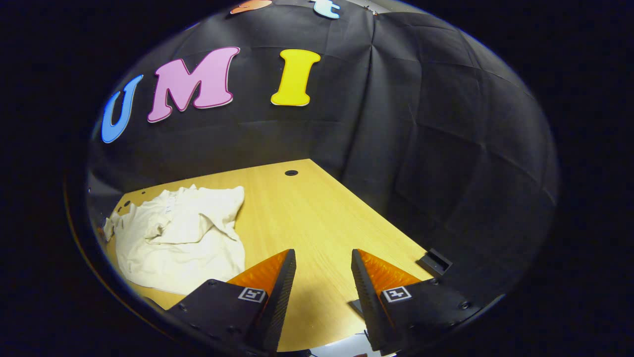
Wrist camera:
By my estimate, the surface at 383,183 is 74.1 cm from the camera.
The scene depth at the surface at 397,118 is 59.6 cm.
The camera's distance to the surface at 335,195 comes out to 50.7 cm.
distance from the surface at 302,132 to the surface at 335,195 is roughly 37.6 cm
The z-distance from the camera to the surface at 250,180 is 55.7 cm.
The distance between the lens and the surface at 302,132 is 68.6 cm.
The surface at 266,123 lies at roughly 58.1 cm from the camera.
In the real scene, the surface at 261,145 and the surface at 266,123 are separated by 10.7 cm, point to point.
